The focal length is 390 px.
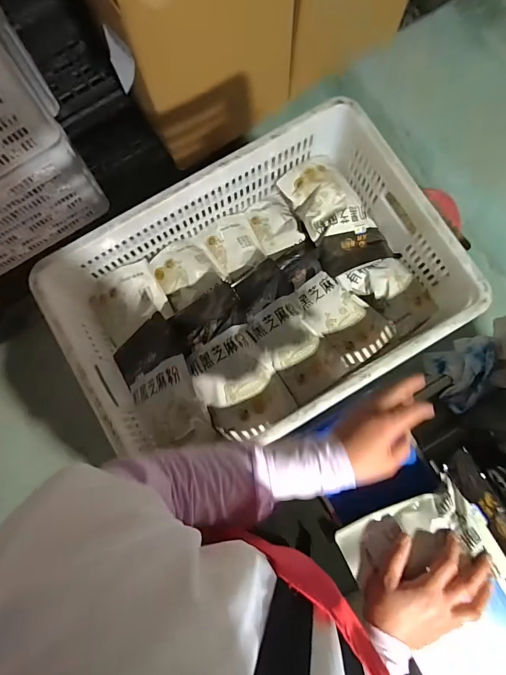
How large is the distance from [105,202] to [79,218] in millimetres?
102

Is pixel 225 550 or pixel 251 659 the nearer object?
pixel 251 659

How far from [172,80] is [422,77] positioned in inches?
52.46

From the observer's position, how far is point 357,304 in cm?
69.1

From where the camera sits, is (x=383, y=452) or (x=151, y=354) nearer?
(x=383, y=452)

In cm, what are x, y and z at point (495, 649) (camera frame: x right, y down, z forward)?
(32.6, 41.9, 53.0)

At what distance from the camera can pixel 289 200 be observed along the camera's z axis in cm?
77.2

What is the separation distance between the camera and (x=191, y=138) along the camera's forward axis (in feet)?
4.05

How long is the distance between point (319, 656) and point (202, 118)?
1.28 meters

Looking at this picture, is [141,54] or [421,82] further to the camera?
[421,82]

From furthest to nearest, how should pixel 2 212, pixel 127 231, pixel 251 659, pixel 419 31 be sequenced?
pixel 419 31 > pixel 2 212 > pixel 127 231 > pixel 251 659

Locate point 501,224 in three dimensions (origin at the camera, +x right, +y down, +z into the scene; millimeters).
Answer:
(1041, -475, 1650)

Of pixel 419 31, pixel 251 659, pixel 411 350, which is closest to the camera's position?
pixel 251 659

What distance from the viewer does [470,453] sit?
50.8cm

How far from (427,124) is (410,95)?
151 mm

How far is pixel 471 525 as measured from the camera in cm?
47.0

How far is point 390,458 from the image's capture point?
1.372 feet

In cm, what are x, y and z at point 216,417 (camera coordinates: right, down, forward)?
(-6.2, 13.4, 66.3)

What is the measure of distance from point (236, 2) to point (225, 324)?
835 mm

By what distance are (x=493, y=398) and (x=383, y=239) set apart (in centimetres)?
35.1

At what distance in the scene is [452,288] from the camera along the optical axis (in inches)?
26.12

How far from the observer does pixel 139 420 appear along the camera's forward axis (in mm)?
681

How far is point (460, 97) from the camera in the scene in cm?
175.1
